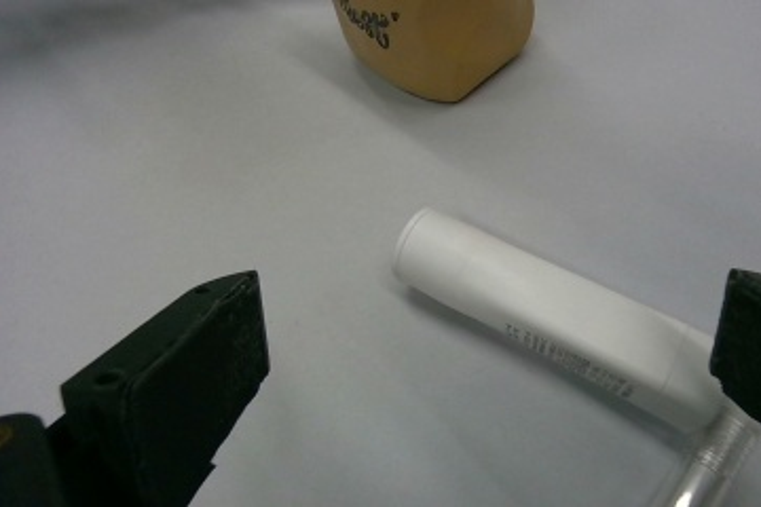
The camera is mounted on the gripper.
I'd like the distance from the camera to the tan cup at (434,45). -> ~6.4in
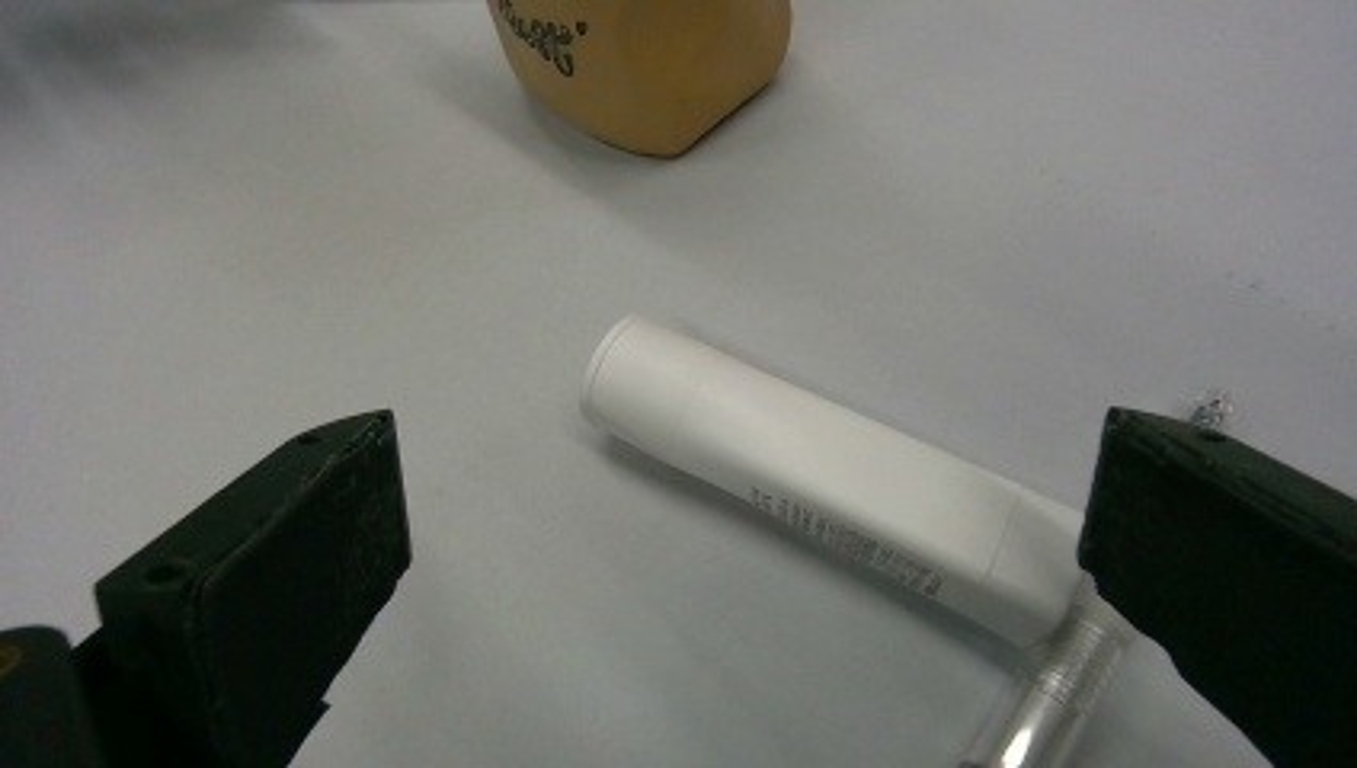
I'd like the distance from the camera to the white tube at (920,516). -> ~4.3in
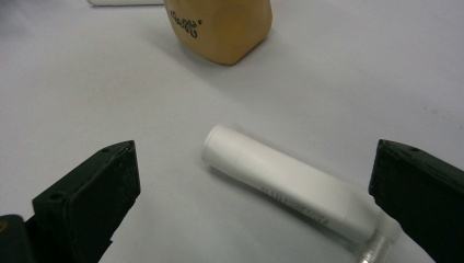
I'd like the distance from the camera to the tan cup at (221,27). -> ~6.2in
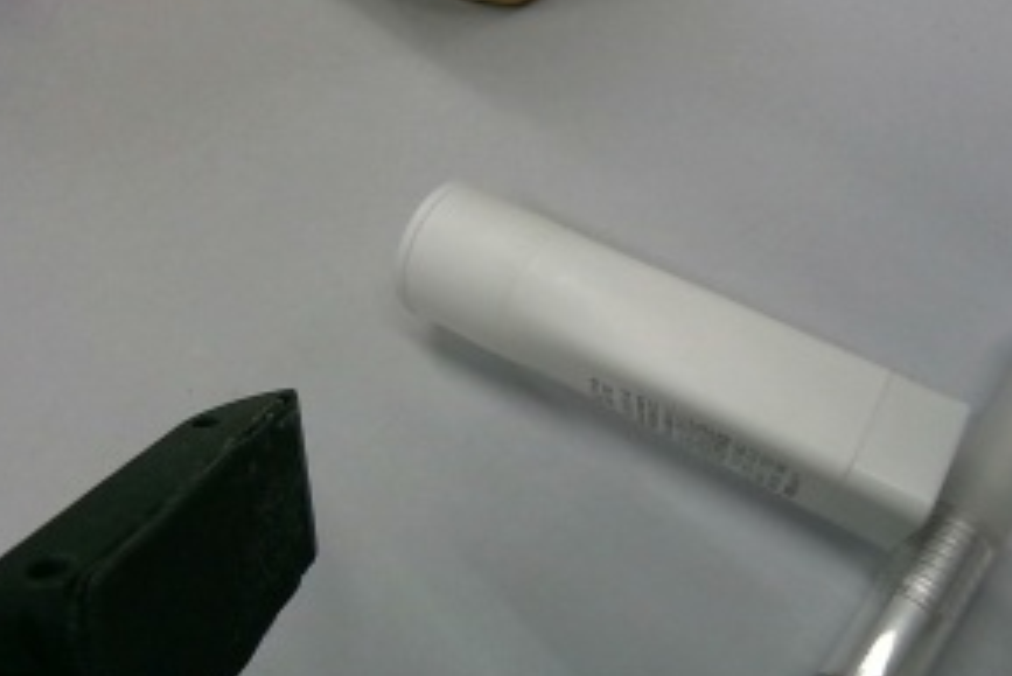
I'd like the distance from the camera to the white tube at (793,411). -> ~4.1in
